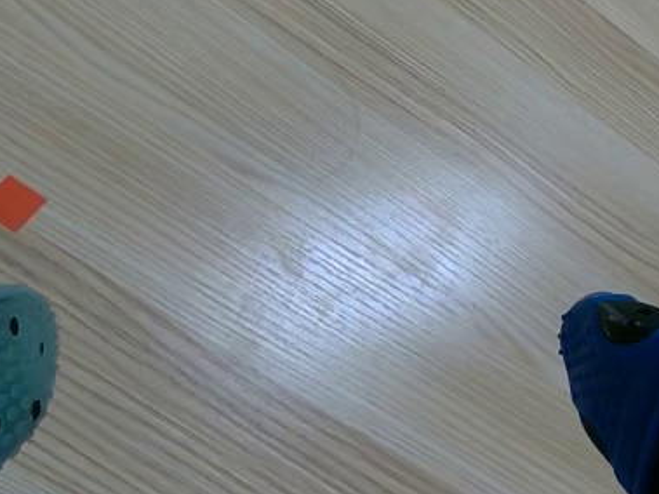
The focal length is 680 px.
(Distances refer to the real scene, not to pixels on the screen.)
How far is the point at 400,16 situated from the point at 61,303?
0.810 ft

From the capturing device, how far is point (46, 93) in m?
0.322

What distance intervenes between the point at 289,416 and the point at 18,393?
0.689 feet

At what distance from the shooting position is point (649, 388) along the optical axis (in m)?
0.088

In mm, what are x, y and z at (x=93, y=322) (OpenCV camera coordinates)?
(-100, 32, 293)

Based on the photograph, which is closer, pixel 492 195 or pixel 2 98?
pixel 2 98

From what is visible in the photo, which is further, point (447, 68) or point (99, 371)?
point (447, 68)

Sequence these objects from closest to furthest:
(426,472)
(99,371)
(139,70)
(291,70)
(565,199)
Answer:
(99,371) → (426,472) → (139,70) → (291,70) → (565,199)

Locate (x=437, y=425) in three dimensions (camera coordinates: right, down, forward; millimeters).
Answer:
(52, 86, 322)

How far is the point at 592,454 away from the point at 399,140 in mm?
197

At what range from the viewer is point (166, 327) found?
0.987ft

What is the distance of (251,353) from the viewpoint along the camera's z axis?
0.308m

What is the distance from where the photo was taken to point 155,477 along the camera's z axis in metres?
0.278

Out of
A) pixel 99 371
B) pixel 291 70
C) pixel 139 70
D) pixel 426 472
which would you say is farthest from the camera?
pixel 291 70

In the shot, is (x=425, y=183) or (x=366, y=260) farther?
(x=425, y=183)

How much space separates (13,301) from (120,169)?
22.9 cm

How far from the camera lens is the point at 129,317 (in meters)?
0.298

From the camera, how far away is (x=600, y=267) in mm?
386

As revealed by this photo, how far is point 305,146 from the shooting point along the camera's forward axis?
13.93 inches

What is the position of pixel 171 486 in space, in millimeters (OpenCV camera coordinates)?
(-65, 99, 279)

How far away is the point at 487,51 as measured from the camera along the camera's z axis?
415mm

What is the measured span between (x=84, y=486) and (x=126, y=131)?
159mm

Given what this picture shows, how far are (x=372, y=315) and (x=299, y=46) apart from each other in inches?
5.95
